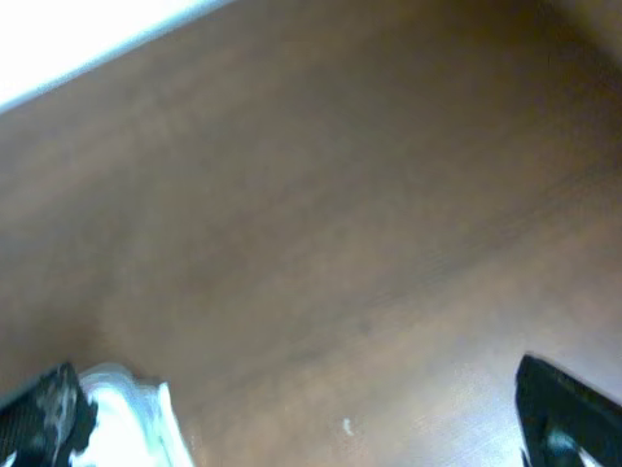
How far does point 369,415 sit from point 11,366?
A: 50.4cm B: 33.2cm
B
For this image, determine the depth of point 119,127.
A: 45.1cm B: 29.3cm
A
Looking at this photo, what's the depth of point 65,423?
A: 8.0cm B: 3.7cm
A
